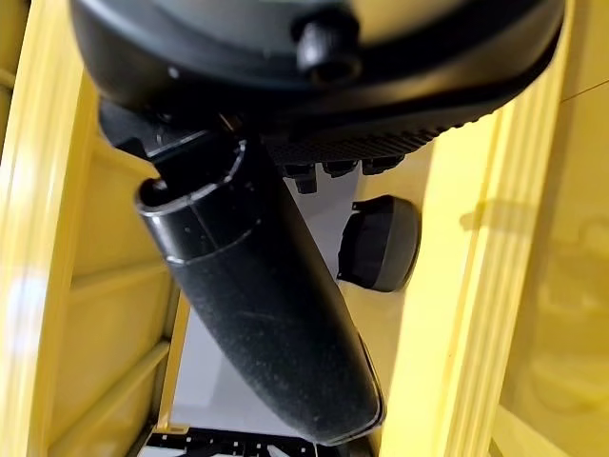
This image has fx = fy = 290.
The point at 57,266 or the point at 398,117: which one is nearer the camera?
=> the point at 398,117
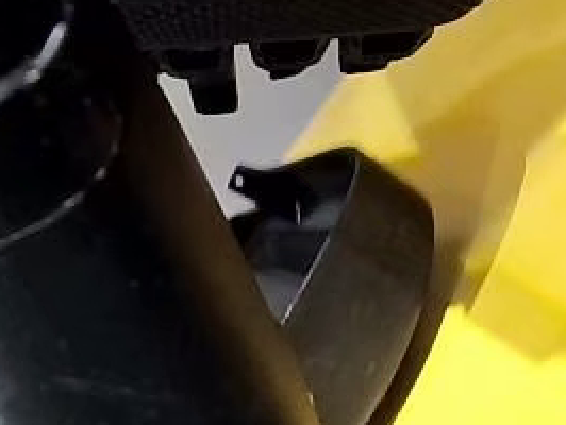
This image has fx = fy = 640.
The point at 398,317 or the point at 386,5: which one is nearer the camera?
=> the point at 386,5
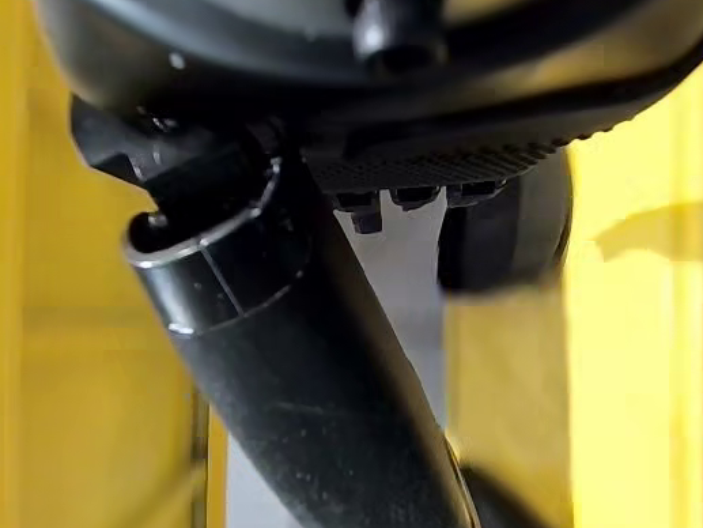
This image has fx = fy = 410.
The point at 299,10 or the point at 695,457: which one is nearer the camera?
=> the point at 299,10
